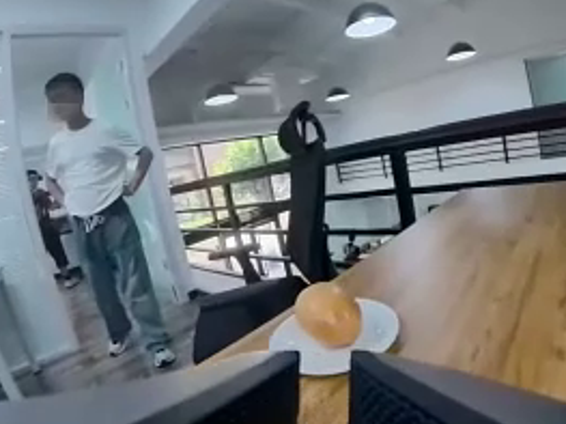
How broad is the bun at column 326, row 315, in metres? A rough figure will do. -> 0.08 metres
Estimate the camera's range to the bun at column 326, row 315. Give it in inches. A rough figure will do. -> 13 inches
